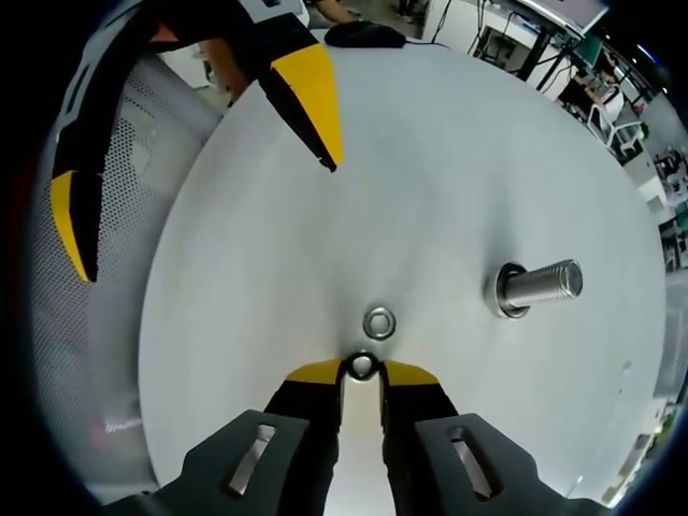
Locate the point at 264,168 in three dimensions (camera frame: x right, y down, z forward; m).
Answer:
(-0.064, -0.070, 0.150)

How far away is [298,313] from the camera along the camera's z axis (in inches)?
5.00

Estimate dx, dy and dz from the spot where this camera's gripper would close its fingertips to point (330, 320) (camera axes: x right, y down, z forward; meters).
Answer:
(-0.016, -0.029, 0.001)

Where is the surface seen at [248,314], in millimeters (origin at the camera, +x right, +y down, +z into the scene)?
(-62, 31, 126)

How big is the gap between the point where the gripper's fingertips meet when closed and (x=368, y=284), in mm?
50

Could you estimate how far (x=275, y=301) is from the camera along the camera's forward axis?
12.8cm

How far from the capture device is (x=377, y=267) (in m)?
0.133

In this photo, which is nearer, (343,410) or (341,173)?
(343,410)

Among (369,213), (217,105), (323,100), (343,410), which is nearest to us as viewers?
(323,100)

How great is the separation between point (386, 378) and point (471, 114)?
239 mm

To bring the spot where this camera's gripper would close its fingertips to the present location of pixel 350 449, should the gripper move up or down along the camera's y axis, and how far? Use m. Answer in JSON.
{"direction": "down", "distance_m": 0.054}

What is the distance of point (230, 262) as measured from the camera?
0.134 m

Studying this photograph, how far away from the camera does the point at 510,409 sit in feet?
0.362

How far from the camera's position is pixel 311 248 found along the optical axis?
0.136m

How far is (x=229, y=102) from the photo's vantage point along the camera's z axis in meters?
0.176

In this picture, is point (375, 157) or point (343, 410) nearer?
point (343, 410)

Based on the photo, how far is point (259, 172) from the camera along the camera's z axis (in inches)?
5.88

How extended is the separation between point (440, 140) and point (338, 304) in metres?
0.151

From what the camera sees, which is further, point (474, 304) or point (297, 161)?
point (297, 161)

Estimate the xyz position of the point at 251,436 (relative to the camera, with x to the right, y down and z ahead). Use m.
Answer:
(-0.032, 0.055, 0.051)

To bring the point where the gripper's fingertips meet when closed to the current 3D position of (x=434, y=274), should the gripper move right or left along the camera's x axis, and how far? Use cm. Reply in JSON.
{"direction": "right", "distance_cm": 4.7}

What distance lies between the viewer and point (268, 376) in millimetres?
118

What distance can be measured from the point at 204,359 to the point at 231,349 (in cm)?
2.5

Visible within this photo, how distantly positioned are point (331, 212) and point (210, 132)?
16.0 cm

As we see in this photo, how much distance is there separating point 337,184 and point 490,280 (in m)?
0.119

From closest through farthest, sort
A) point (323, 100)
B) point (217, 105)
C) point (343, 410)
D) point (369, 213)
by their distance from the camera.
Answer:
point (323, 100), point (343, 410), point (369, 213), point (217, 105)

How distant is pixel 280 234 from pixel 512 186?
7.36 inches
